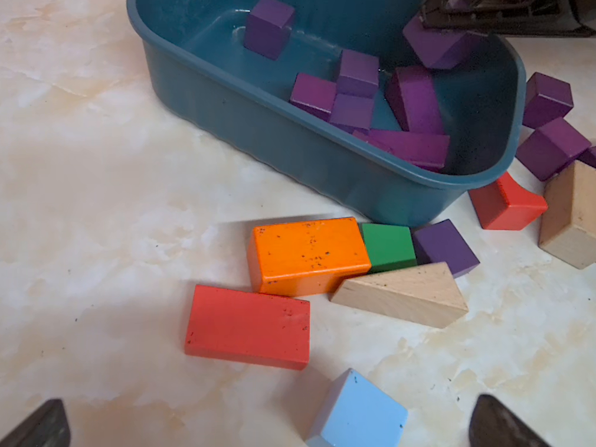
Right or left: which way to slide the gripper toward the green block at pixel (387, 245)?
right

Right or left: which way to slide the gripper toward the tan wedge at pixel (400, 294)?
right

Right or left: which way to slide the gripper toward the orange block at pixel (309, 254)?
right

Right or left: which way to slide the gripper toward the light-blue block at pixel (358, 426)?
right

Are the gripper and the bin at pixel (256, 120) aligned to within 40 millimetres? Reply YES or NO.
YES

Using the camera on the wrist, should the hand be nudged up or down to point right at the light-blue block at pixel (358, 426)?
down

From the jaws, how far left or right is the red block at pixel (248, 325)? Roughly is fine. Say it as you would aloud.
eight millimetres left

